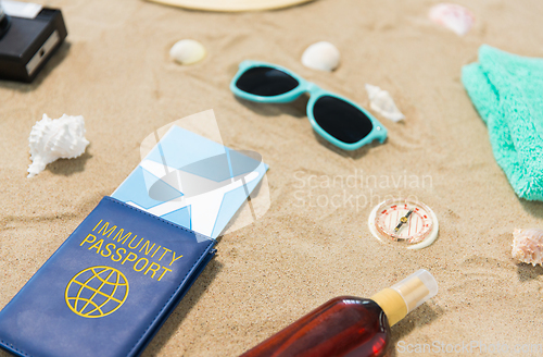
(1) Find which of the sunglasses lens seen at (266, 82) and the white bottle cap lies farther from the camera. Reply in plain English.
Solution: The sunglasses lens is the farther one.
(2) How long is the sunglasses lens seen at (266, 82) from one end to the other? Round it. Reply in plain English.
Solution: About 6 centimetres, I think.
(3) Along whichever side is longest, how long is the turquoise sunglasses? Round it. Reply in plain English.
Solution: Probably 15 centimetres.
